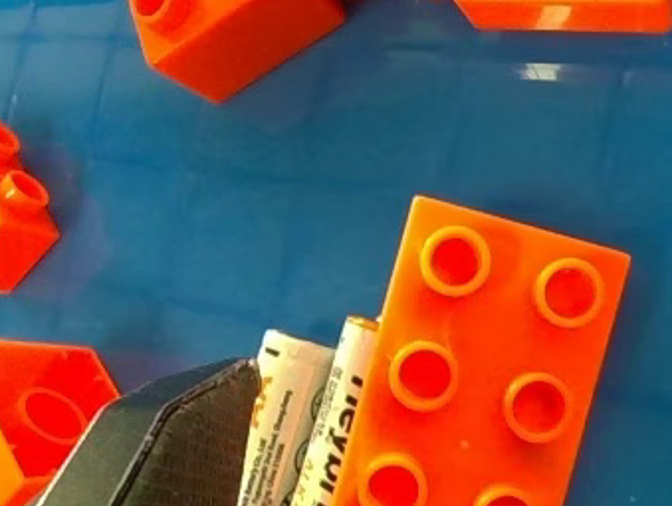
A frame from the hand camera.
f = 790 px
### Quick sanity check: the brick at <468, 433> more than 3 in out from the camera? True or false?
True.

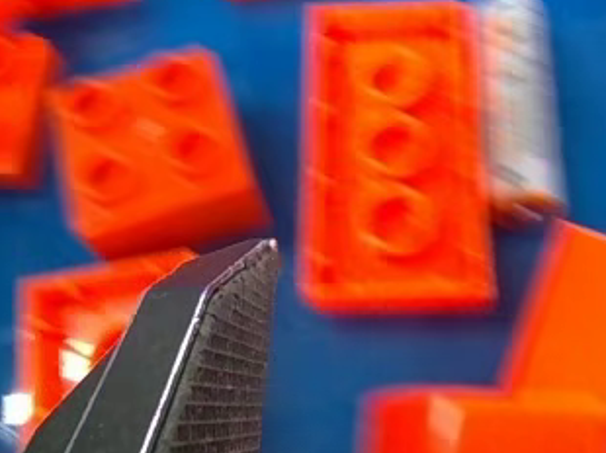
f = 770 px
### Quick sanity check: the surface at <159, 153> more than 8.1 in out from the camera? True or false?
False.

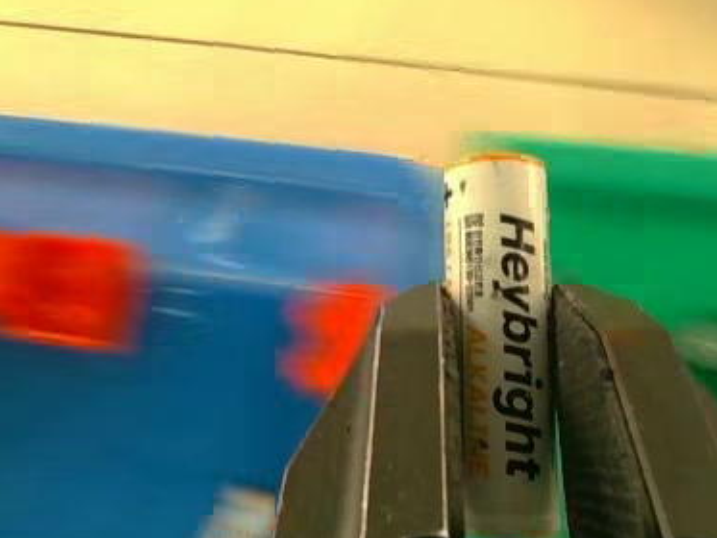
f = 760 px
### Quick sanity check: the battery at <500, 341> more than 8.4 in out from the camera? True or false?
False.

